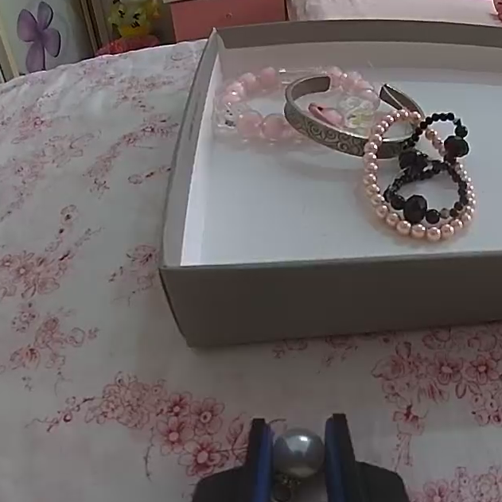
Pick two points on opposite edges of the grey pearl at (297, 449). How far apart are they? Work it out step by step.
Physical size ≈ 1.3 cm
Edges: (292, 478), (302, 429)
Size in the image = √((302 − 292)² + (478 − 429)²) = 50 px
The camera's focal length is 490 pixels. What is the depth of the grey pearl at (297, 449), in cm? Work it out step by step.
Distance from the camera = focal length × physical size ÷ size in the image = 490 × 1.3 ÷ 50 = 12.7 cm
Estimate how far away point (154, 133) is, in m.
0.236
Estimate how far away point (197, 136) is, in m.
0.187
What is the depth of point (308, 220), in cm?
18.3
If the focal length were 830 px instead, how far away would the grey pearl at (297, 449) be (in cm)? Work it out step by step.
Distance from the camera = focal length × physical size ÷ size in the image = 830 × 1.3 ÷ 50 = 21.6 cm
